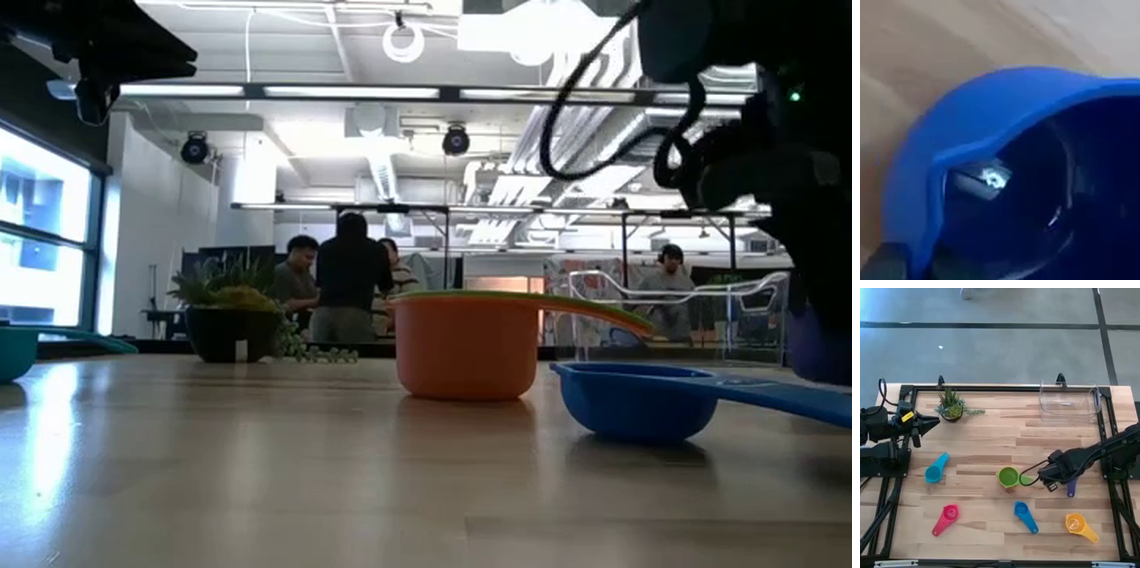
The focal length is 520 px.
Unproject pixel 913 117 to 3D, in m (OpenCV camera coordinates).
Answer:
(-0.023, -0.006, 0.141)

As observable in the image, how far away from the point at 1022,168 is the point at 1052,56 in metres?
0.032

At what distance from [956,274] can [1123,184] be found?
7.5 cm

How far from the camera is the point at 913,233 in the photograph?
97mm

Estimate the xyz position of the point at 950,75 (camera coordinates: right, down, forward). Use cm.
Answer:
(-1.4, -1.7, 14.2)

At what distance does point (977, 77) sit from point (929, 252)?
0.055m

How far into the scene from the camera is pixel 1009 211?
0.503 feet

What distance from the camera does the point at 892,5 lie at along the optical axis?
132 mm

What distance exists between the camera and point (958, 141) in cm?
10.1

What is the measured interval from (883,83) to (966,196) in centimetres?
3.9

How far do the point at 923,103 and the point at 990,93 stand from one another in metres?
0.029

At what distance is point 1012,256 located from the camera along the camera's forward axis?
0.156 metres

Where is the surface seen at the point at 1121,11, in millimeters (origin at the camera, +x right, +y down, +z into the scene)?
(31, -34, 156)

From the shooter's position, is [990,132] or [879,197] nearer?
[990,132]

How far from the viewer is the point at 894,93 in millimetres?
137

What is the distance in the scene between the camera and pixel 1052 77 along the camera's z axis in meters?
0.117

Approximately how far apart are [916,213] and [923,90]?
0.168ft

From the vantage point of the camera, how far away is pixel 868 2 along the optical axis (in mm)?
129

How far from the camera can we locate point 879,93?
5.34 inches

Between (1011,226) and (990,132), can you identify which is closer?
(990,132)
